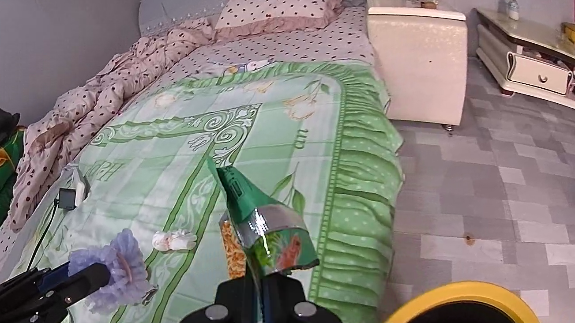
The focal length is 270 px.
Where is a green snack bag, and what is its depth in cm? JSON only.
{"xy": [268, 230], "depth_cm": 10.9}
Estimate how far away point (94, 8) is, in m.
1.640
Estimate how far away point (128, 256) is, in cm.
19.8
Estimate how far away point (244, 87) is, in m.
0.817
